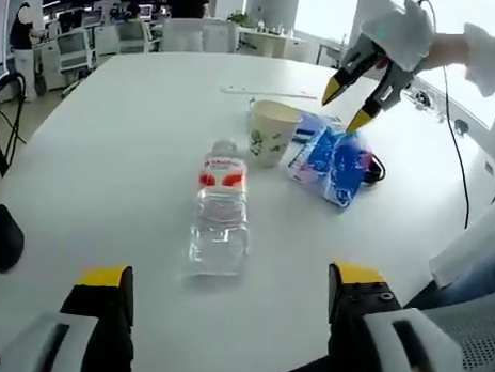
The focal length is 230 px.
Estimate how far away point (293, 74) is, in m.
0.86
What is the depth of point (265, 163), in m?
0.33
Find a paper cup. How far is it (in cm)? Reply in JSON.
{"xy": [274, 120], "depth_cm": 28.1}
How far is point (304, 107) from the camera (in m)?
0.56
